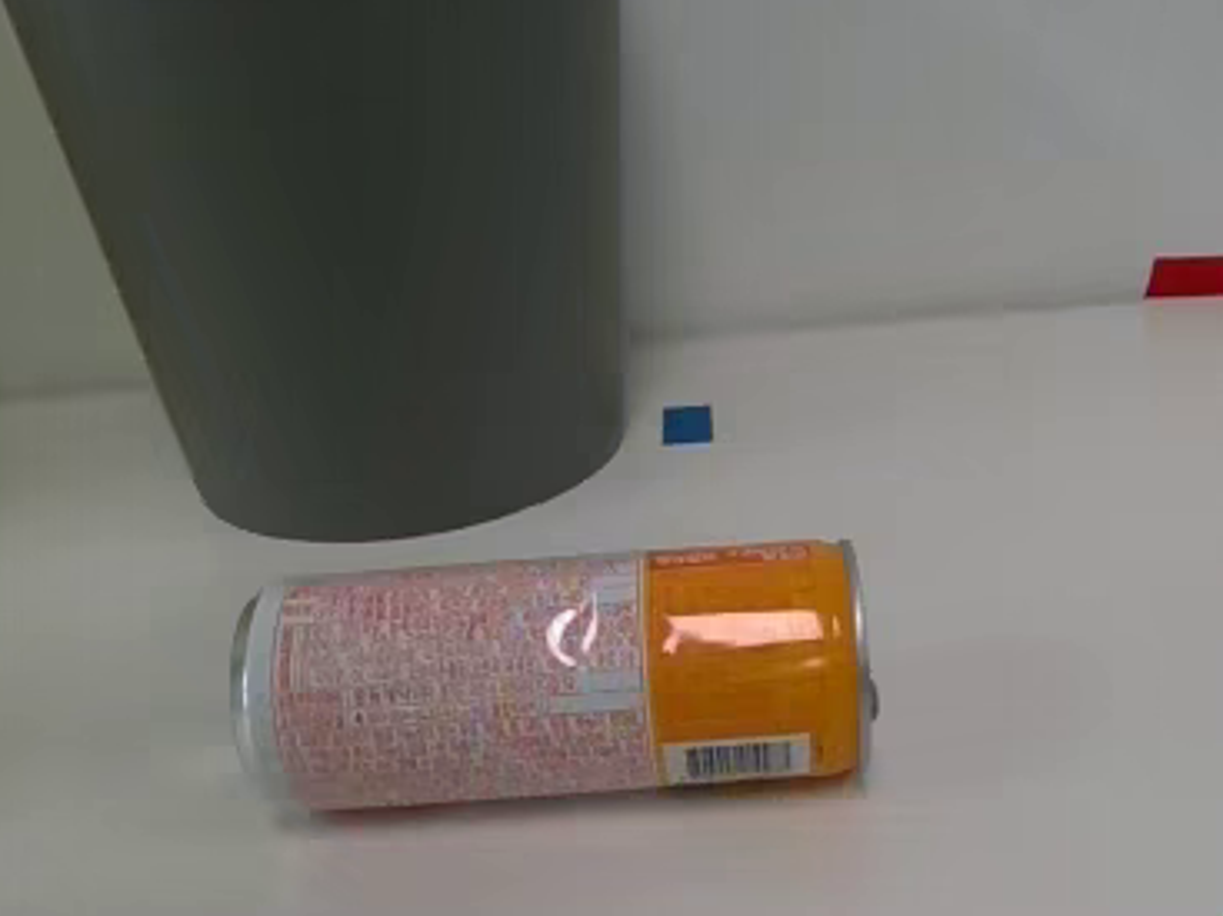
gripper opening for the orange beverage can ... 0.050 m.
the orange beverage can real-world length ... 0.131 m.
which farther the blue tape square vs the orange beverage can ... The blue tape square.
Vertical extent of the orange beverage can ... 0.053 m.
